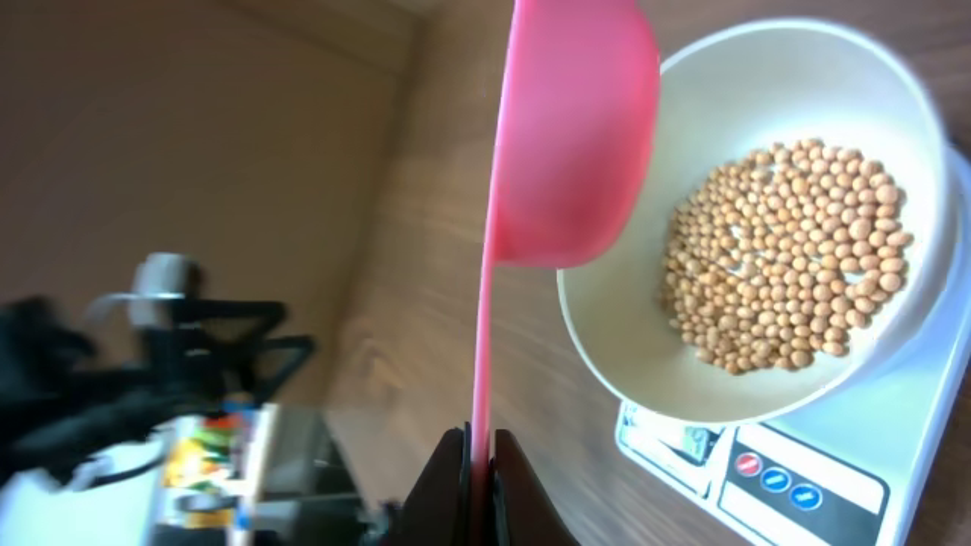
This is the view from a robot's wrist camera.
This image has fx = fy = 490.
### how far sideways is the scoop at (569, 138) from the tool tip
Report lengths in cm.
right 2.0 centimetres

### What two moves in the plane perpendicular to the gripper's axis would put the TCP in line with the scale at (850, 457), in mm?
right 161 millimetres, then down 91 millimetres

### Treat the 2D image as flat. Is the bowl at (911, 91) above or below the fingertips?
above

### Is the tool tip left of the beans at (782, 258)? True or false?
true

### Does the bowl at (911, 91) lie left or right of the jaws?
right

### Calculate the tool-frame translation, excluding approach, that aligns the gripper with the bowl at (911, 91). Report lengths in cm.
right 12.9 centimetres, then up 6.0 centimetres

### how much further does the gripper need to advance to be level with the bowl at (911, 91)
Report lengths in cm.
about 8.6 centimetres

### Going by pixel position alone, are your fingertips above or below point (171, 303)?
below

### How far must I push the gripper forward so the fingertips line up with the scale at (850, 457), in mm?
about 90 millimetres

